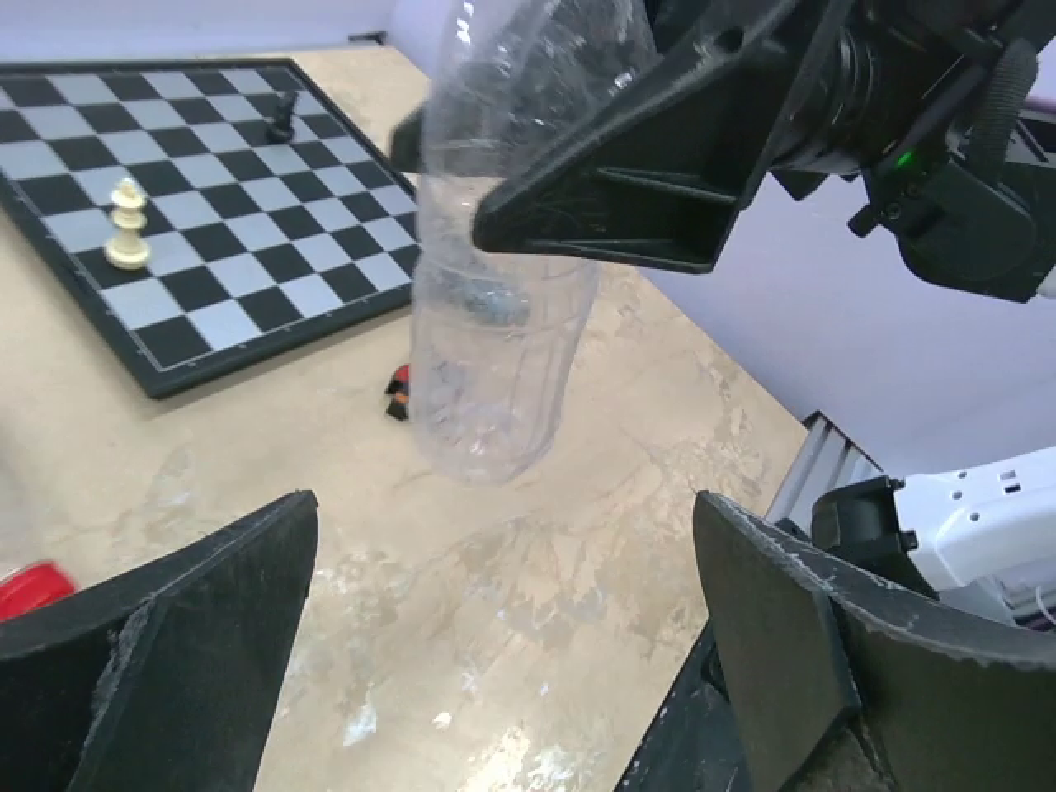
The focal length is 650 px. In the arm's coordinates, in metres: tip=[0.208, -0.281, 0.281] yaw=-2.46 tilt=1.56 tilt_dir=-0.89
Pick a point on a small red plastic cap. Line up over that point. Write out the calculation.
Small red plastic cap: at (42, 584)
Going straight down, the gripper lands at: (304, 755)
Gap right in the picture ≈ -0.136 m
Gap up in the picture ≈ 0.048 m
Picture right, in the arm's axes = (cos(yaw), sin(yaw)) = (cos(-2.46), sin(-2.46)) = (-0.777, -0.630)
Picture up, in the arm's axes = (-sin(yaw), cos(yaw)) = (0.630, -0.777)
Move = gap right × picture right + gap up × picture up = -0.136 × (-0.777, -0.630) + 0.048 × (0.630, -0.777) = (0.136, 0.048) m
New position = tip + move = (0.208, -0.281) + (0.136, 0.048) = (0.344, -0.233) m
Length of the move = √(0.136² + 0.048²) = 0.144 m
Lined up already (within 0.02 m)? 0.144 ≥ 0.02, so no
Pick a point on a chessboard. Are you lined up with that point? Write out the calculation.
Chessboard: at (284, 246)
Going straight down, the gripper lands at: (304, 755)
Gap right in the picture ≈ -0.100 m
Gap up in the picture ≈ 0.342 m
Picture right, in the arm's axes = (cos(yaw), sin(yaw)) = (cos(-2.46), sin(-2.46)) = (-0.777, -0.630)
Picture up, in the arm's axes = (-sin(yaw), cos(yaw)) = (0.630, -0.777)
Move = gap right × picture right + gap up × picture up = -0.100 × (-0.777, -0.630) + 0.342 × (0.630, -0.777) = (0.293, -0.203) m
New position = tip + move = (0.208, -0.281) + (0.293, -0.203) = (0.501, -0.484) m
Length of the move = √(0.293² + (-0.203)²) = 0.356 m
Lined up (within 0.02 m)? 0.356 ≥ 0.02, so no
